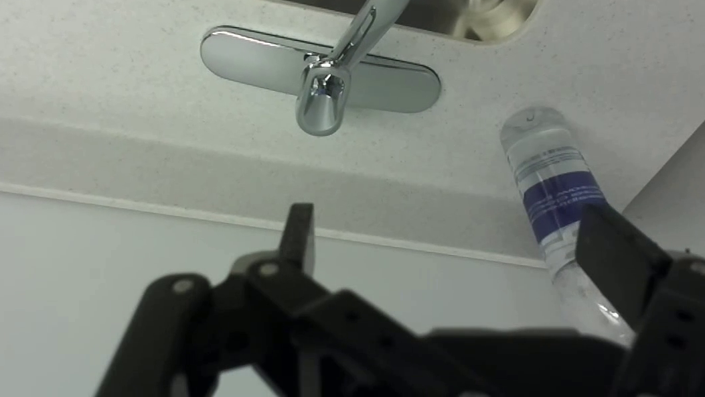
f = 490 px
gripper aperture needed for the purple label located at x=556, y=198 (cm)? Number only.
5
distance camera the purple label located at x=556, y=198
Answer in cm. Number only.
48
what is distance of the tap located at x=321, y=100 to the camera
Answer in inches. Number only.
17
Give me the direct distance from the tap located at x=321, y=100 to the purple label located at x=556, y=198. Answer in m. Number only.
0.25
